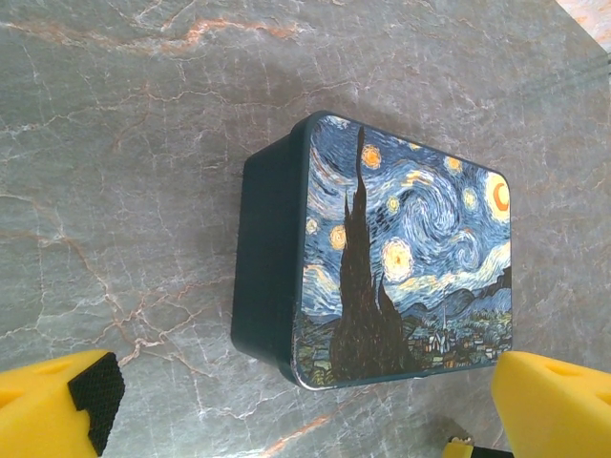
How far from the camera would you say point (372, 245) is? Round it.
0.19 meters

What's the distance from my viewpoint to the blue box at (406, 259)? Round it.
0.20 meters

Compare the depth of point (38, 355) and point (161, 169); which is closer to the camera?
point (38, 355)

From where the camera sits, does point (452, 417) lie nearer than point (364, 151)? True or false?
false

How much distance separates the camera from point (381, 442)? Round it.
0.28 meters

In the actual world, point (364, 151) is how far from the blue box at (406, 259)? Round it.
0.06 meters

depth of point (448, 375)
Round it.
0.32 meters

